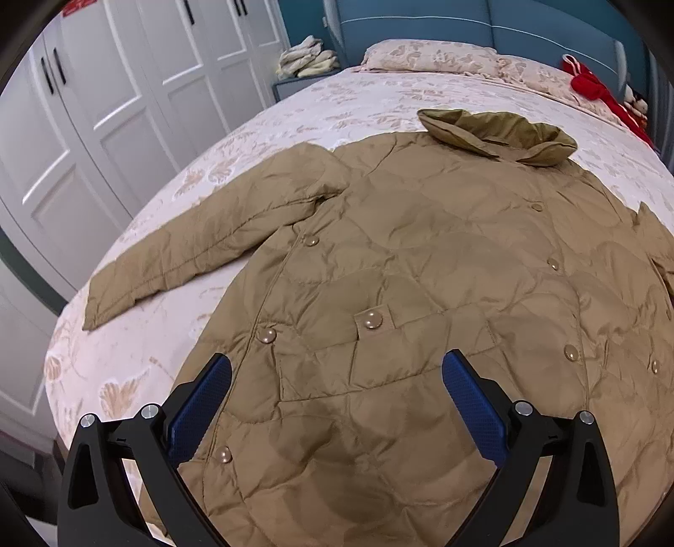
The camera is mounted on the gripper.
distance camera to point (316, 322) = 179mm
range to point (441, 477) = 97mm
depth reading for point (521, 325) = 136mm
proximity winner point (495, 99) vs point (378, 187) = Point (378, 187)
3D distance between point (378, 187) and point (441, 477) = 258mm
